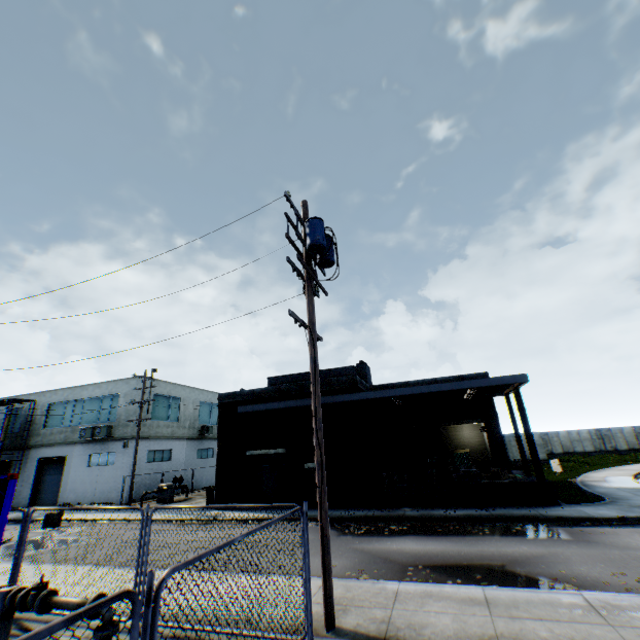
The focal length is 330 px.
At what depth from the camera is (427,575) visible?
8.76 meters

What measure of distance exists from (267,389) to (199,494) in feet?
50.0

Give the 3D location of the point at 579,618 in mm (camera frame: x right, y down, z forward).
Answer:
(4646, 5376, 5920)

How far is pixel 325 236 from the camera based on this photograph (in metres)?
9.35

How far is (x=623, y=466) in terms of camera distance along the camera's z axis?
97.5 ft

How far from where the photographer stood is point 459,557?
10011 mm

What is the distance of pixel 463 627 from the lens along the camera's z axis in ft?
19.3

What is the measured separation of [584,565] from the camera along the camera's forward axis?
347 inches

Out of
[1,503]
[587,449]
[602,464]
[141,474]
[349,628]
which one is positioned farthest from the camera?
[587,449]

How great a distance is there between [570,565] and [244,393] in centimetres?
1791

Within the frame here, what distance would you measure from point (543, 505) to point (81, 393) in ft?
117

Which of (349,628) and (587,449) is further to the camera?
(587,449)

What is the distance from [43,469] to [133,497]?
416 inches

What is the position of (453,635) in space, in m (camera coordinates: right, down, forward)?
(2.28, 5.43, 5.64)

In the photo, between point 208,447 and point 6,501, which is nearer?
point 6,501

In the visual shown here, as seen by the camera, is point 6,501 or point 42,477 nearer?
point 6,501

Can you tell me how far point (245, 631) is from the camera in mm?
5778

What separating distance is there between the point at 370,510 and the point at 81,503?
80.0ft

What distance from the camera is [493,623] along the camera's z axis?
19.5 ft

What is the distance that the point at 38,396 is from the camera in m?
31.7

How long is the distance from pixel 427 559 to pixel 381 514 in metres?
6.12

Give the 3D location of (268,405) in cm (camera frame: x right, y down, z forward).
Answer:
(-320, 528, 1992)

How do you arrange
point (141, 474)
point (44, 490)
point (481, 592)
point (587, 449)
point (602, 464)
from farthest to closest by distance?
1. point (587, 449)
2. point (602, 464)
3. point (44, 490)
4. point (141, 474)
5. point (481, 592)
